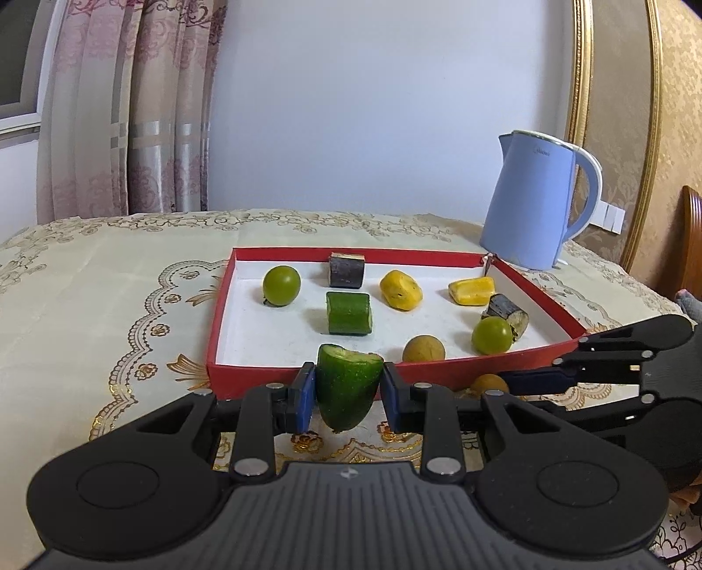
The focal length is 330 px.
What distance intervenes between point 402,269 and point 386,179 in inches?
31.99

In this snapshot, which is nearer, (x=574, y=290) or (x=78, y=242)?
(x=78, y=242)

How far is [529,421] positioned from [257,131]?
49.11 inches

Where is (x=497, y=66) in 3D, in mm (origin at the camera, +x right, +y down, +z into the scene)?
(491, -746, 814)

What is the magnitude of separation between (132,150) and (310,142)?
61.7 centimetres

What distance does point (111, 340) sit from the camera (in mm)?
213

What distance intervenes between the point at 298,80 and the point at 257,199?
47.8 cm

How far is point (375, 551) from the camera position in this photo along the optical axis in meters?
0.040

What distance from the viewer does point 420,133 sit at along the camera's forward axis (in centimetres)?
99.7

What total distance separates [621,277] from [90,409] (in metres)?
0.900

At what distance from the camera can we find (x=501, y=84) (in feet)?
2.756

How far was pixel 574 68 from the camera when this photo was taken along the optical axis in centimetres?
66.3

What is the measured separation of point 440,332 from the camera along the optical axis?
0.287m

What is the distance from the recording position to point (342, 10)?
33.17 inches

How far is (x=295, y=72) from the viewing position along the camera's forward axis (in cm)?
96.7

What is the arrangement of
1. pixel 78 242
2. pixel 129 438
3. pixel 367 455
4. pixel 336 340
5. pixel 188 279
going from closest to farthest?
pixel 129 438
pixel 367 455
pixel 336 340
pixel 188 279
pixel 78 242

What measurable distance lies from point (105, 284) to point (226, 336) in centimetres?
17.7

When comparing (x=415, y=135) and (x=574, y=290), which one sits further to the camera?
(x=415, y=135)

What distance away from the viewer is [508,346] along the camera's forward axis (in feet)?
0.808

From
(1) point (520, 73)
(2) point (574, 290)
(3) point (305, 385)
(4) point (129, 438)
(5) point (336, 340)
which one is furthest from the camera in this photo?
(1) point (520, 73)

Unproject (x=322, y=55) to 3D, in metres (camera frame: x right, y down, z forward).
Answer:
(-0.093, -0.826, 0.929)

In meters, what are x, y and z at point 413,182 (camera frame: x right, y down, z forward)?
(0.226, -0.380, 1.082)

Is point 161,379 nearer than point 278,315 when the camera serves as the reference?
Yes
